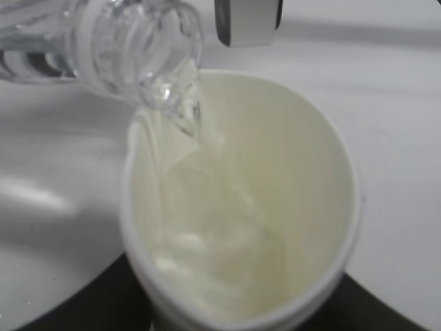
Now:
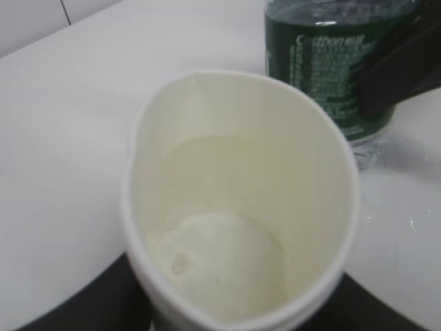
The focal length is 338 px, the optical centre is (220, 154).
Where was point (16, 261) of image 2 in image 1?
out of view
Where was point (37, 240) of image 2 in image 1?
out of view
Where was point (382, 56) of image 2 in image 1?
moved
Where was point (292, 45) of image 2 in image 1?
moved
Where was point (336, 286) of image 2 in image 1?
on the gripper
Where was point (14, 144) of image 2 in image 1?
out of view
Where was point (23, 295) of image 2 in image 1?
out of view
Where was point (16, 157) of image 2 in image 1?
out of view
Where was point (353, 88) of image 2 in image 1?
moved
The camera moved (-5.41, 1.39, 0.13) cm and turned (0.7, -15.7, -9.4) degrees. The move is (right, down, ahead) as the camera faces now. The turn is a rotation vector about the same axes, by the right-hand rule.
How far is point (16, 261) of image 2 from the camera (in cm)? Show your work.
Same point in image 1: out of view, so can't triangulate
Depth ~ 15.9 cm
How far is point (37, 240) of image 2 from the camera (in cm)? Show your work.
Same point in image 1: out of view, so can't triangulate
Depth ~ 16.7 cm
